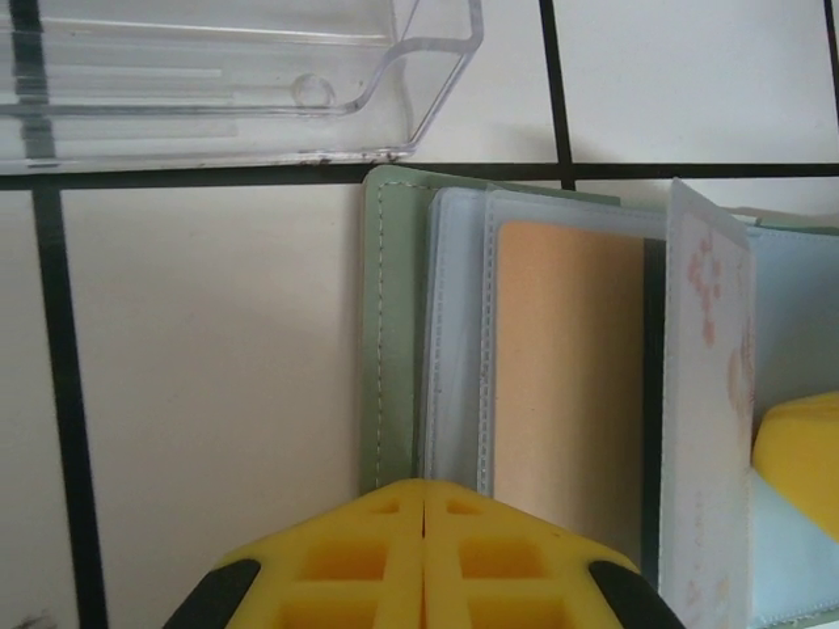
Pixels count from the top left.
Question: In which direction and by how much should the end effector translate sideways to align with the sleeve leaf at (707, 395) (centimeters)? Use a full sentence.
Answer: Lining my fingers up with the sleeve leaf at (707, 395) takes a sideways move of 5.3 cm to the right.

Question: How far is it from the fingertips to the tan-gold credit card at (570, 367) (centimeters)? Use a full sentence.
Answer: The Euclidean distance from the gripper fingertips to the tan-gold credit card at (570, 367) is 4.0 cm.

